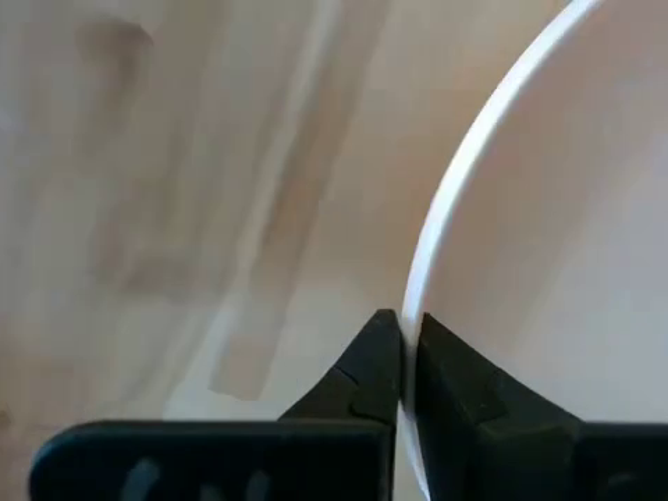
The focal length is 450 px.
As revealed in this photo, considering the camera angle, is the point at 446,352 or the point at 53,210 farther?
the point at 53,210

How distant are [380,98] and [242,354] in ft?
0.289

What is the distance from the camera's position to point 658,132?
119 mm

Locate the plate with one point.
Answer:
[615, 209]

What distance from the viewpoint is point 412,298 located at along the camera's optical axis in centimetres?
9.7

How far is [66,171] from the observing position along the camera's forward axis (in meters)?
0.128

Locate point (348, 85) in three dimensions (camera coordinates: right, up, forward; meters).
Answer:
(0.004, 0.045, 0.124)

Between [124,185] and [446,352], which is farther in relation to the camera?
[124,185]

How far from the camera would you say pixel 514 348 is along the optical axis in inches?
4.90

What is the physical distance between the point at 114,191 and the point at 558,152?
0.120m

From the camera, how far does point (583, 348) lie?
5.22 inches

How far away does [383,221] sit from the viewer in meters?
0.135

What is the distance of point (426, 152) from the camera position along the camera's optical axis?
0.130m

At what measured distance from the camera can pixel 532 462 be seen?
4.4 cm

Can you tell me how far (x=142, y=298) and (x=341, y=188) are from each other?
0.068 metres

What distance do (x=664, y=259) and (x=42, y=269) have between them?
0.610 feet

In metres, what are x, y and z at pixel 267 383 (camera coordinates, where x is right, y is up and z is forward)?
(-0.021, -0.043, 0.147)

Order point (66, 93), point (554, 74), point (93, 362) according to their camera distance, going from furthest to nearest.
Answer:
point (93, 362) > point (66, 93) > point (554, 74)
